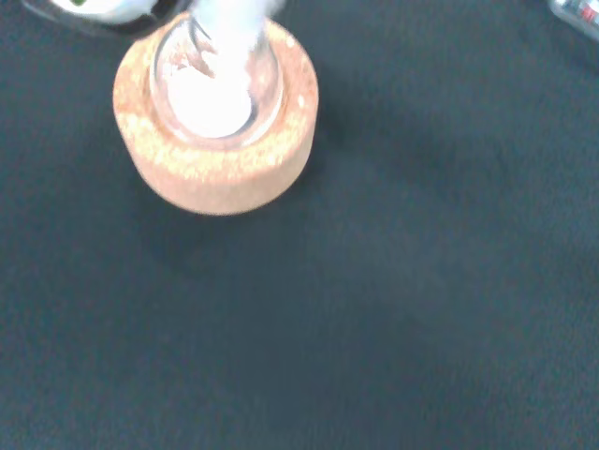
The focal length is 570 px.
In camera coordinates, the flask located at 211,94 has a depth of 0.209 m.
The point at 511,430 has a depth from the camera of 0.212 m.
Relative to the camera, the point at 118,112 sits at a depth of 0.215 m.
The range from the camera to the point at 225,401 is 0.208 m.
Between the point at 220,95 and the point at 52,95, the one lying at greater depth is the point at 52,95.
